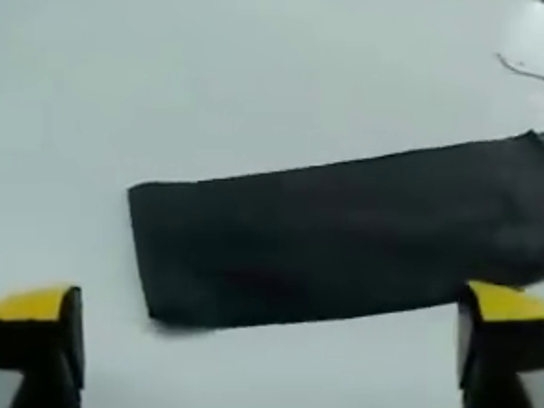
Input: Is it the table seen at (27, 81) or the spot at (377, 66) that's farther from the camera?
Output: the spot at (377, 66)
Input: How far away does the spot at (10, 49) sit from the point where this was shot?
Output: 12.5 inches
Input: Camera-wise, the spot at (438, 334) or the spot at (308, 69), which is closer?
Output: the spot at (438, 334)
